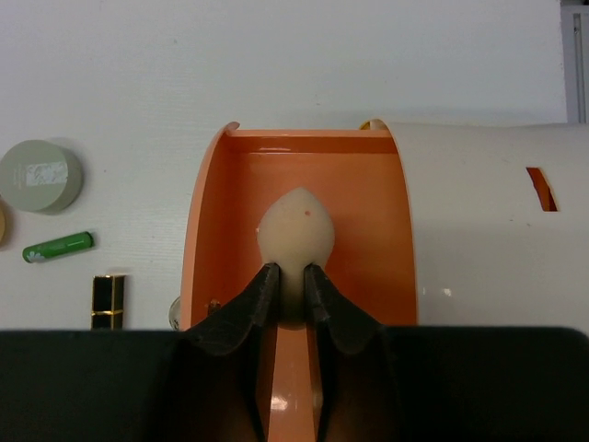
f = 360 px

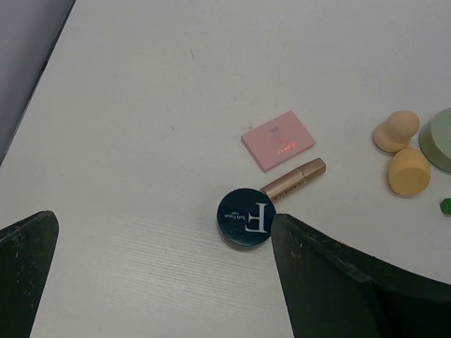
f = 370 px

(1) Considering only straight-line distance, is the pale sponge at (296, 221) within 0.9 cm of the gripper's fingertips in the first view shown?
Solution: no
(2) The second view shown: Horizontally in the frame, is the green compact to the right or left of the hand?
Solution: right
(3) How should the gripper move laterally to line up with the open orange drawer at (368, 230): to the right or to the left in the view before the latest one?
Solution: right
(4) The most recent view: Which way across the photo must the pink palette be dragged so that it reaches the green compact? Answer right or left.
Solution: right
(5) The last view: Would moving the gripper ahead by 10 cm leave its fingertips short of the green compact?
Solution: yes
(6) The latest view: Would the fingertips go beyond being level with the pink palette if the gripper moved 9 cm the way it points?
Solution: no
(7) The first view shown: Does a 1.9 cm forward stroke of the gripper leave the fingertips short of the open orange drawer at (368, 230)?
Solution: yes
